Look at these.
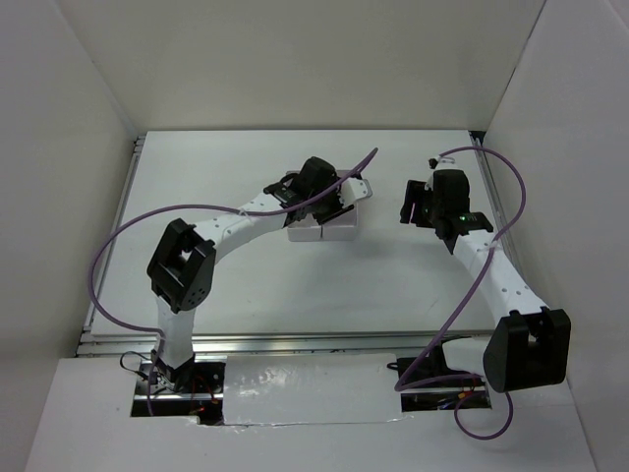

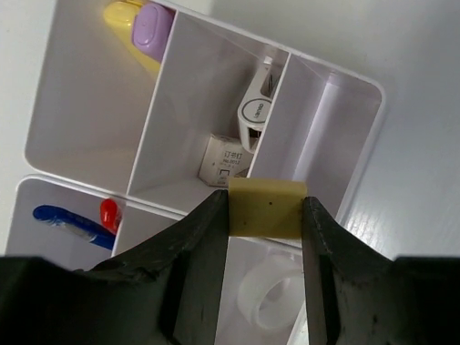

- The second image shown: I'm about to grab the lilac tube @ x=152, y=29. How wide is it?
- 17 millimeters
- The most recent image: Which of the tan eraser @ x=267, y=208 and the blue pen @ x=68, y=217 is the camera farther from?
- the blue pen
